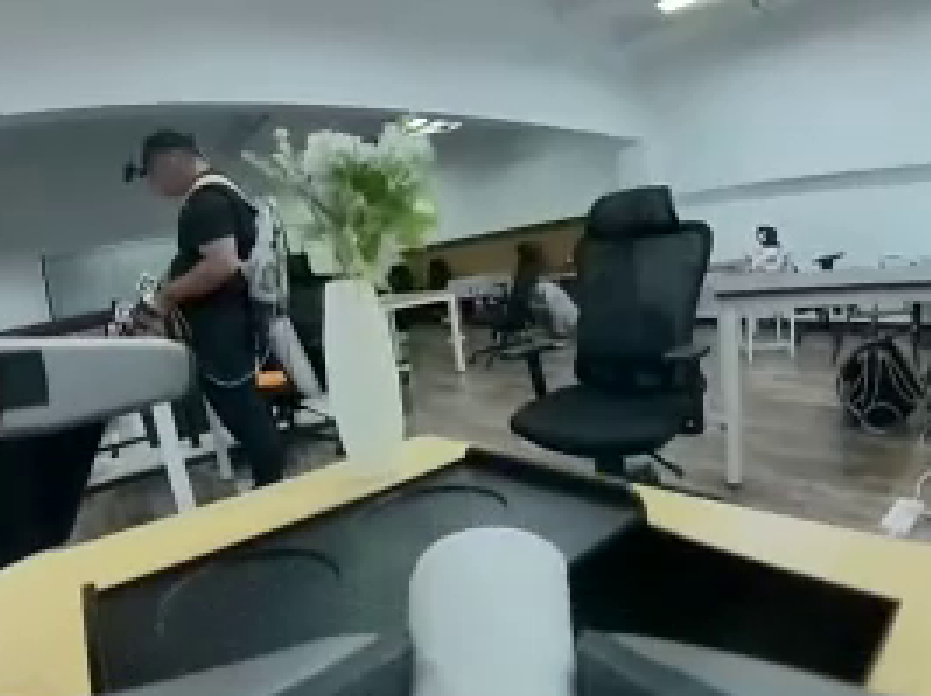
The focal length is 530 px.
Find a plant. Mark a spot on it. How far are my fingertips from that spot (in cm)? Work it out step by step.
Where the fingertips would meet: at (463, 626), depth ≈ 10.7 cm
Plant: at (358, 194), depth ≈ 45.7 cm
Ahead = object depth - fingertip depth = 45.7 - 10.7 = 35.0 cm
Right of the fingertips ≈ -11.8 cm
Down from the fingertips ≈ -22.1 cm
Straight-line distance = sqrt(ahead^2 + right^2 + down^2) = sqrt(35.0^2 + (-11.8)^2 + (-22.1)^2) = 43.0 cm
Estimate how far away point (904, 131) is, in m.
3.43
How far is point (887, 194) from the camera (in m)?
3.73
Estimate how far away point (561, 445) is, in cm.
145.3
